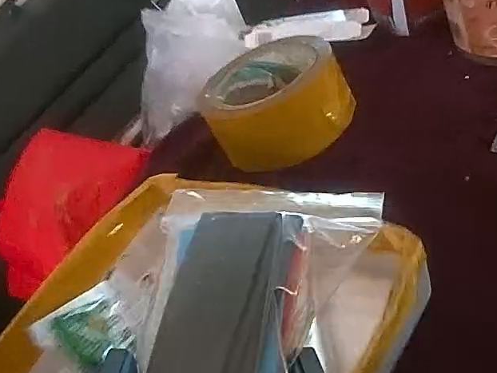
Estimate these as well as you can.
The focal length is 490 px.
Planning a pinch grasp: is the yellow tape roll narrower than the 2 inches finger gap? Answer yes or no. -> No.
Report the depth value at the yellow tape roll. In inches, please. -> Approximately 11.9 inches.
